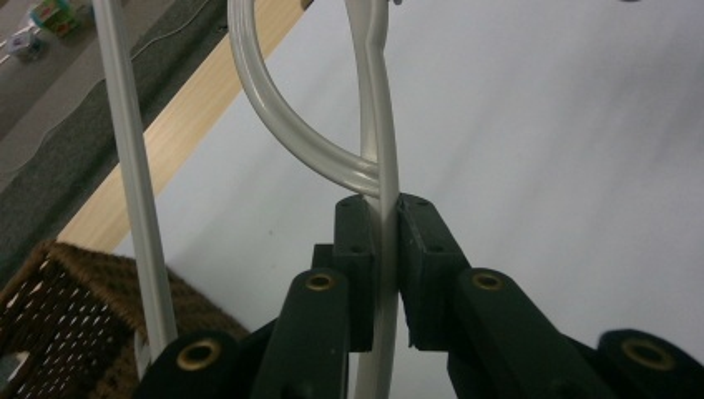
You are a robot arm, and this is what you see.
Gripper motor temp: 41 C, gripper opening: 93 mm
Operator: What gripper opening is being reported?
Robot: 93 mm
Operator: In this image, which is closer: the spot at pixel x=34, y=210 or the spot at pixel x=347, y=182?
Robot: It's the spot at pixel x=347, y=182.
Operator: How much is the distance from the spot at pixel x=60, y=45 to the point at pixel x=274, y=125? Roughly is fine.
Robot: Straight line: 202 centimetres.
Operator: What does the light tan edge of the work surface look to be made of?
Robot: Wood, or a wood-look material
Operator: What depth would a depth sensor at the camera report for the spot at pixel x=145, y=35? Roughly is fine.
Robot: That's 148 centimetres.
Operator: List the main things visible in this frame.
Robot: Dark gripper fingers, pale tubing or cable, a brown basket, a white surface with a light wood edge, and a grey floor with a thin cord.
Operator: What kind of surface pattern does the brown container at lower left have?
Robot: It has a woven pattern with small gaps showing through.
